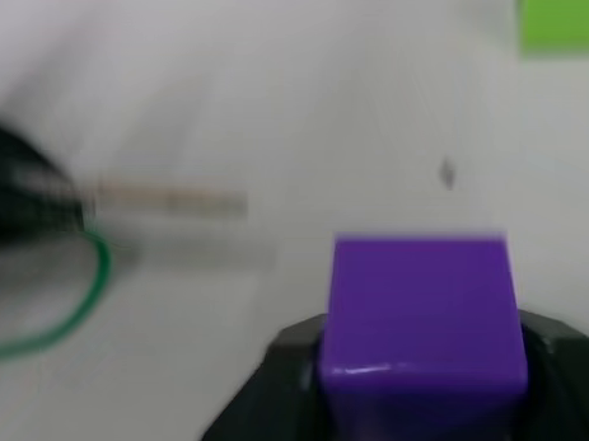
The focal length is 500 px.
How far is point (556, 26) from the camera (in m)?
0.15
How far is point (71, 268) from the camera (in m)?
0.12
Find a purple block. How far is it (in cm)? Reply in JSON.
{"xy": [425, 323], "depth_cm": 7.6}
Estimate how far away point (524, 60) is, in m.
0.15
